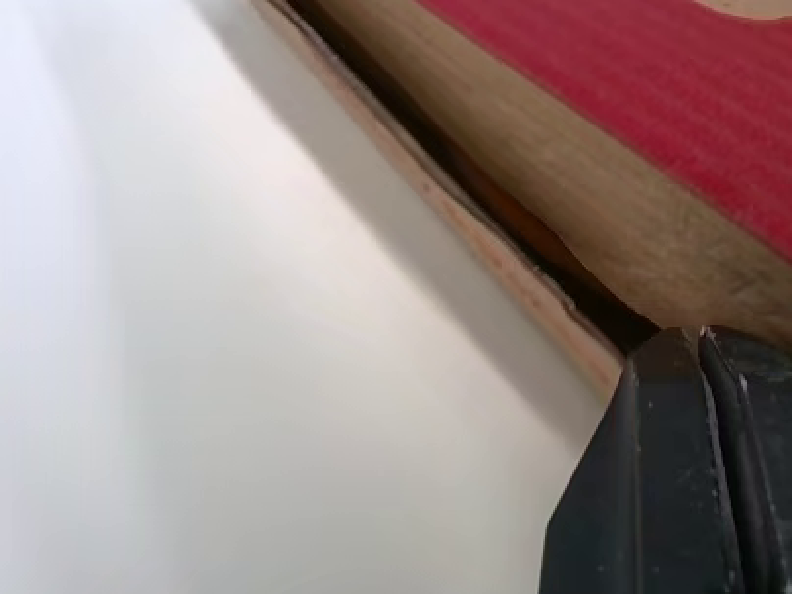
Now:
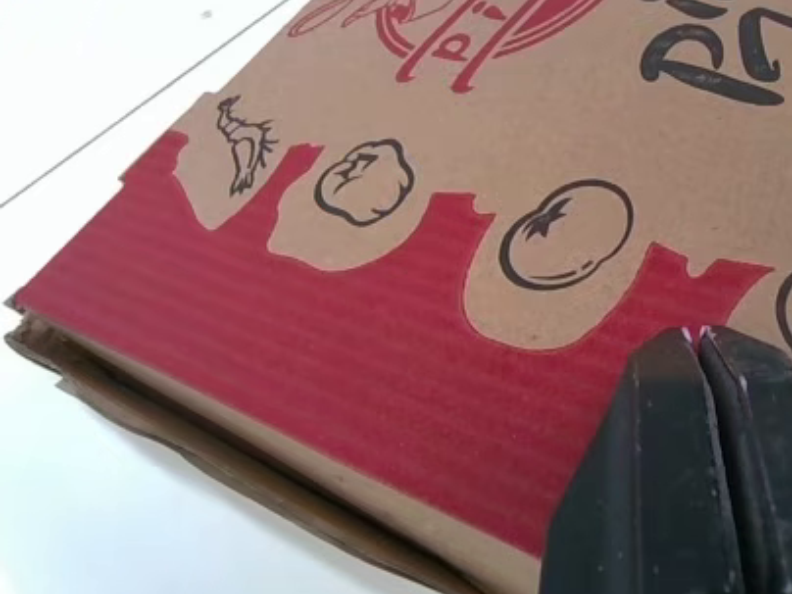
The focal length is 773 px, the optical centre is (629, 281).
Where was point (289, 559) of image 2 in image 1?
[322, 225]
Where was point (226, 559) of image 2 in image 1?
[260, 206]
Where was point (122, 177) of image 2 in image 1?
out of view
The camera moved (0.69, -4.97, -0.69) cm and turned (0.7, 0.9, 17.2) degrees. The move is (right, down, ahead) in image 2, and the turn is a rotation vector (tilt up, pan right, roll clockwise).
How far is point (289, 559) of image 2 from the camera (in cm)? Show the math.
Same point in image 1: (322, 225)
Lens distortion: small
Without the rotation = (322, 225) rotated by (-0.7, -0.9, -17.2) degrees = (307, 330)
Disparity in y = 330 - 559 = -229 px
Pixels from centre = 330 - 281 = 49 px
Depth = (focal length * move down - pixels from centre * move ahead) / disparity = (773 * (-4.97) - 49 * (-0.69)) / (-229) = (-3841.81 - (-33.81)) / (-229) = -3808 / (-229) = 16.6 cm
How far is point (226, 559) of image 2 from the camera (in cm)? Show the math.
Same point in image 1: (260, 206)
Lens distortion: small
Without the rotation = (260, 206) rotated by (-0.7, -0.9, -17.2) degrees = (241, 330)
Disparity in y = 330 - 559 = -229 px
Pixels from centre = 330 - 281 = 49 px
Depth = (focal length * move down - pixels from centre * move ahead) / disparity = (773 * (-4.97) - 49 * (-0.69)) / (-229) = (-3841.81 - (-33.81)) / (-229) = -3808 / (-229) = 16.6 cm
